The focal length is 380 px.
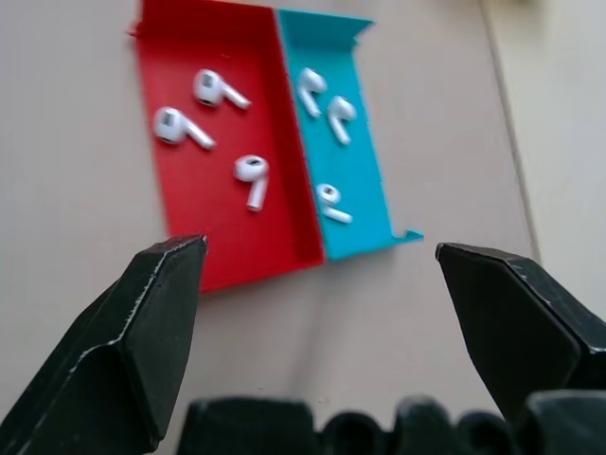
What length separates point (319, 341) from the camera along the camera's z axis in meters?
0.216

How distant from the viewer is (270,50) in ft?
0.693

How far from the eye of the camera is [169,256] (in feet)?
0.249

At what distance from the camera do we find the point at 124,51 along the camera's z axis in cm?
19.9

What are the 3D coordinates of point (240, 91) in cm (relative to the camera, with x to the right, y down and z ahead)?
(-3.4, -7.9, 21.7)

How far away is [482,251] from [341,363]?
153 mm

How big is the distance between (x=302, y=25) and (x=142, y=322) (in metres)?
0.212

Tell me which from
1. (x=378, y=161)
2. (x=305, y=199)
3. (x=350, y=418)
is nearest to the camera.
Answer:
(x=350, y=418)

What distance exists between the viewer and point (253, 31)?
21.1 centimetres

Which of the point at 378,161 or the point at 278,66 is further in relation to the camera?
the point at 378,161

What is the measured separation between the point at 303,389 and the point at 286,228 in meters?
0.090

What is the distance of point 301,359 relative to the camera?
0.687ft

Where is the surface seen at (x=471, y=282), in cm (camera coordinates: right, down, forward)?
(4.0, 1.3, 8.7)

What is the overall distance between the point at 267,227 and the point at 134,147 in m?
0.082

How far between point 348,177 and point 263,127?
0.064 metres

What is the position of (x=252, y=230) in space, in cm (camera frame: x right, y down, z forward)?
(-2.5, 0.2, 20.9)

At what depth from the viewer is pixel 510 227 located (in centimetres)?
31.4

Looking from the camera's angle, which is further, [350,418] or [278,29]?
[278,29]

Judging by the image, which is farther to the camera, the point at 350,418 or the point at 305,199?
the point at 305,199

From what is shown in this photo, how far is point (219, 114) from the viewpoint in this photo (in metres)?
0.210

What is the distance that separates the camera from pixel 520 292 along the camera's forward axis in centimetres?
6.9

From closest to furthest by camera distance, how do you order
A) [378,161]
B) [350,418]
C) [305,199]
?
1. [350,418]
2. [305,199]
3. [378,161]

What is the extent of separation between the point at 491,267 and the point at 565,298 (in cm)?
1.4
